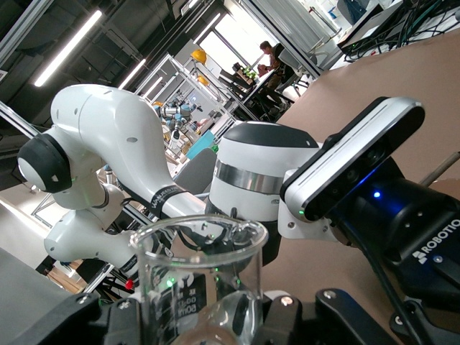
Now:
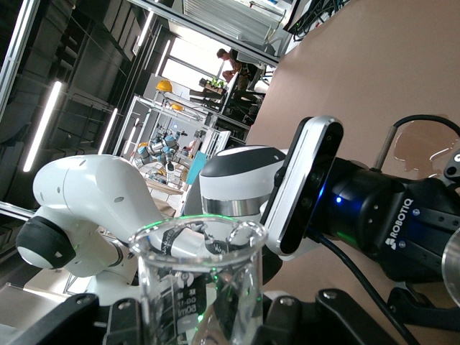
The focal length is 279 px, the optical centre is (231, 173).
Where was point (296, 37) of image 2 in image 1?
[347, 58]
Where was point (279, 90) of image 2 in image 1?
[311, 101]
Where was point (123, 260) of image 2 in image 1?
[107, 206]
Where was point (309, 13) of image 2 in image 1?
[370, 39]
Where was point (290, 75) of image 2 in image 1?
[327, 92]
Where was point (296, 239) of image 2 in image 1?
moved
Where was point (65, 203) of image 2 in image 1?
[78, 127]
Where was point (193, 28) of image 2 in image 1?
[252, 9]
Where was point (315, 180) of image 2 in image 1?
moved
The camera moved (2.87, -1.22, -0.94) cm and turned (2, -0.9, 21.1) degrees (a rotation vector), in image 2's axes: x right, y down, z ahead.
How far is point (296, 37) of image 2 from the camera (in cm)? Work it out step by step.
In image 1: (347, 58)
Lens distortion: small
With the camera's turn undone = (347, 58) rotated by (-2, 0.9, -21.1) degrees = (303, 34)
Disparity in x = 303 − 296 = 7 px, too small to triangulate
Depth by eye ≈ 123.2 cm
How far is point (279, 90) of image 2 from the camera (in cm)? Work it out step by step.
In image 1: (311, 101)
Lens distortion: small
With the camera's turn undone = (311, 101) rotated by (-2, 0.9, -21.1) degrees = (285, 86)
Disparity in x = 285 − 279 = 6 px, too small to triangulate
Depth by eye ≈ 120.8 cm
